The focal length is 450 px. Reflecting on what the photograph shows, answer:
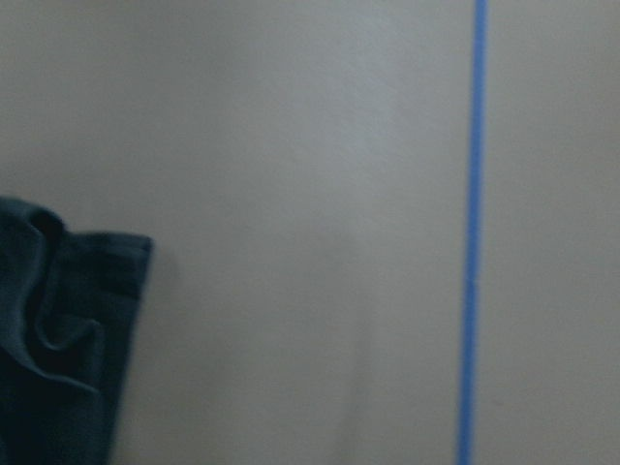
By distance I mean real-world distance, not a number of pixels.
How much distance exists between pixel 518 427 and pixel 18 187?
1.143ft

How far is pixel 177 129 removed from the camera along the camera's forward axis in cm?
29.9

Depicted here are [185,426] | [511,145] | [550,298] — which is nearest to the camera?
[185,426]

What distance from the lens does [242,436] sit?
263 millimetres

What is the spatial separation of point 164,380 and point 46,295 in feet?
0.27

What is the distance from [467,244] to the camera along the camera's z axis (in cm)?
30.4

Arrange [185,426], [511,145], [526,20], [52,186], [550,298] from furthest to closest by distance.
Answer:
[526,20] → [511,145] → [550,298] → [52,186] → [185,426]

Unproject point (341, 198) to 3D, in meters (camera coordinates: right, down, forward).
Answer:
(0.020, -0.022, 0.301)

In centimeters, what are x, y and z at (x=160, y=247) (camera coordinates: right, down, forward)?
(-9.5, 1.0, 28.1)

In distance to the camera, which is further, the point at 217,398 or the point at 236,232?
the point at 236,232

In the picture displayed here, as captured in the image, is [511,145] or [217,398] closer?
[217,398]

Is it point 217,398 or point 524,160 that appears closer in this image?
point 217,398

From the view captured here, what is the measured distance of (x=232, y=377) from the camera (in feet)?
0.88

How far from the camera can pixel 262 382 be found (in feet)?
0.89

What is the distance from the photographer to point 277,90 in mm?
313

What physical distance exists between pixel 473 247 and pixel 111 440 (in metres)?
0.25

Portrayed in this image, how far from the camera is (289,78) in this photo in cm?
31.6

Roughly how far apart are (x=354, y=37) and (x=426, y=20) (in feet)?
0.19

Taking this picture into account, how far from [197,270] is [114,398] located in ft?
0.28

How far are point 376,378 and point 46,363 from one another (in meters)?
0.19

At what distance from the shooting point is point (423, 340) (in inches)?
11.30

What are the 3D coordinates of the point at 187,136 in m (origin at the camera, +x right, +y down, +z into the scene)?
(-0.082, -0.063, 0.298)

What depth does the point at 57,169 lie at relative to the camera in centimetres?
28.5
